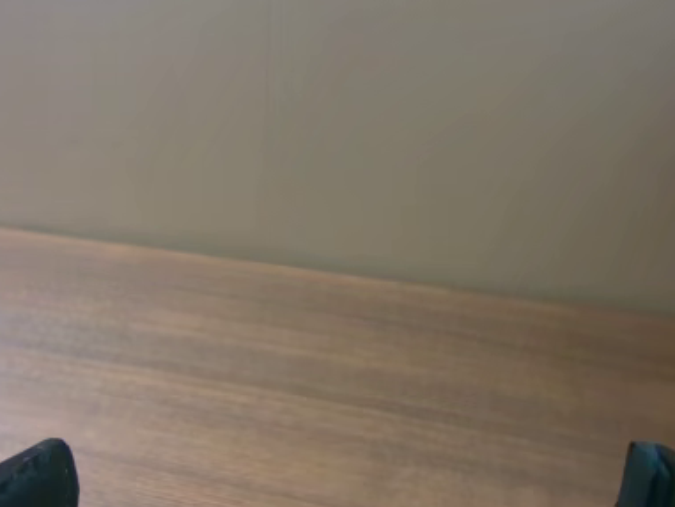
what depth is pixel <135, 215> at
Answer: From the look of it, pixel <135, 215> is 0.699 metres from the camera.
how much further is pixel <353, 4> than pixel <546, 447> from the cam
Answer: In this image, pixel <353, 4> is behind pixel <546, 447> by roughly 0.163 metres.
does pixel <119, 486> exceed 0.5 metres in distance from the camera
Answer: nope
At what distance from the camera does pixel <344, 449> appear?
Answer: From the lens, pixel <344, 449> is about 0.385 metres away.
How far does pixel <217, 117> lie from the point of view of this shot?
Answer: The camera sees pixel <217, 117> at a depth of 0.631 metres.
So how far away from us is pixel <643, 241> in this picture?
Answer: The picture puts pixel <643, 241> at a depth of 0.579 metres.
